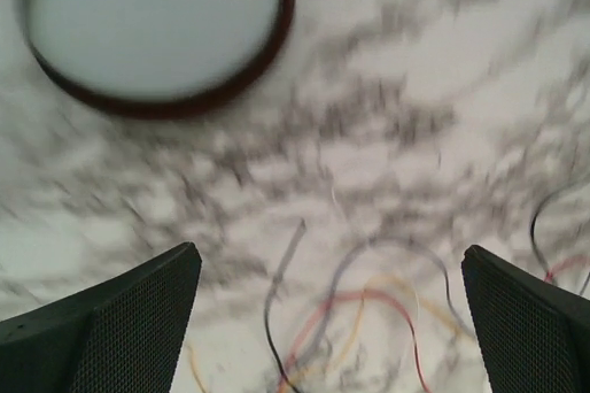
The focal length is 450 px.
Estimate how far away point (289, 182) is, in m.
0.360
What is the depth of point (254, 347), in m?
0.338
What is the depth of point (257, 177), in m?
0.357
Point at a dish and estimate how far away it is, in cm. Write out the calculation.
Pixel: (158, 10)
Opposite edges: (22, 18), (293, 18)
Apparent size = 293 - 22 = 271 px
Actual size ~ 19.8 cm
Depth = focal length * actual size / apparent size = 450 * 19.8 / 271 = 32.9 cm
